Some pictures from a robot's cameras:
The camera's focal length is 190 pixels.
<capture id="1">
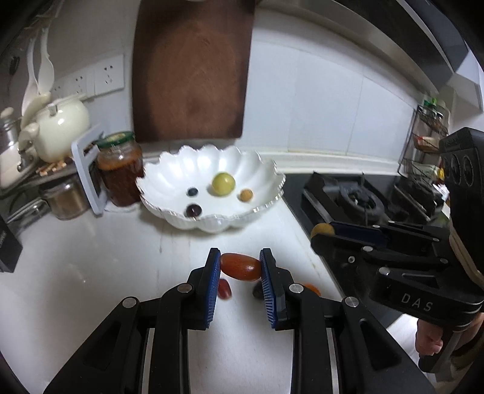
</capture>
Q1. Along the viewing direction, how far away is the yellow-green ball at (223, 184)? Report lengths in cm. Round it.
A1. about 36 cm

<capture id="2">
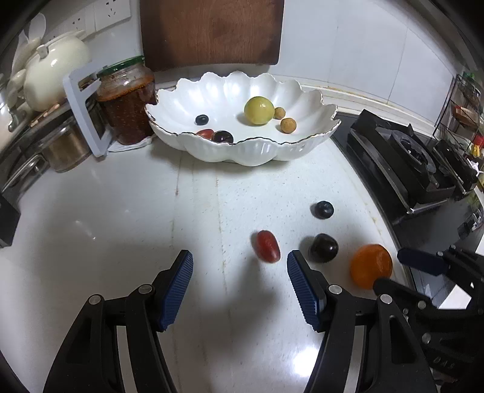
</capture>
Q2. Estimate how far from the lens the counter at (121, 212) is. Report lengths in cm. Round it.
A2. about 19 cm

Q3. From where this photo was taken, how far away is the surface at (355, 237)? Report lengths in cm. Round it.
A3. about 18 cm

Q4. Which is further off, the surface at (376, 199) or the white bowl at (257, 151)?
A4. the surface at (376, 199)

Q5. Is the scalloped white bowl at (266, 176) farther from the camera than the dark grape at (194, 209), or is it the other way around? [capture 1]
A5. the scalloped white bowl

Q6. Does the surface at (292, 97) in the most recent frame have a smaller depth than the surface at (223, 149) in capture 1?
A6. yes

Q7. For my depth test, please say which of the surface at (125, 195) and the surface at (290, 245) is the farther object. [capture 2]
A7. the surface at (125, 195)

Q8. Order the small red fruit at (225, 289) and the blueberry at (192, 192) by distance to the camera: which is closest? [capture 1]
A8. the small red fruit

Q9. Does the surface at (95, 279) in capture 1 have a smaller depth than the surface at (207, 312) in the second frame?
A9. no

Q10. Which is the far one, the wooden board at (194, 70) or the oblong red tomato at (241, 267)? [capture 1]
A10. the wooden board

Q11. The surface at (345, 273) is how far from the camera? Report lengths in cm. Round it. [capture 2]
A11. about 15 cm

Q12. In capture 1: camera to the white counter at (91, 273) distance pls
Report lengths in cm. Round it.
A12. about 21 cm

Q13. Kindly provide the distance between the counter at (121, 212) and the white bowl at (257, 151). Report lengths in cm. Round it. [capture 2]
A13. about 17 cm

